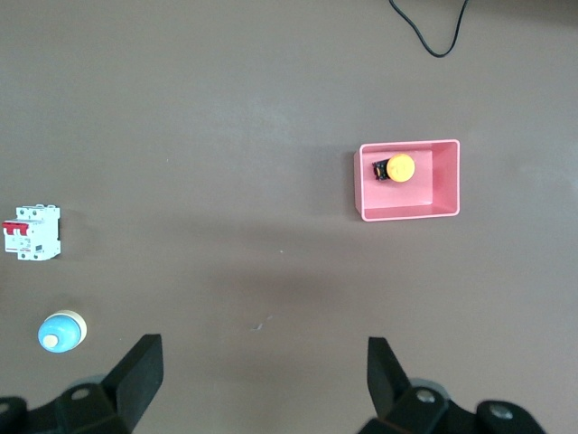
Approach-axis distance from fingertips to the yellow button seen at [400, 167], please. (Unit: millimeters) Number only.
329
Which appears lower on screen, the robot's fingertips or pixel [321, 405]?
pixel [321, 405]
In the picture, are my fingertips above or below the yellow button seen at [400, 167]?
below
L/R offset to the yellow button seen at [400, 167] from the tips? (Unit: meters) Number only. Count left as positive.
-0.165
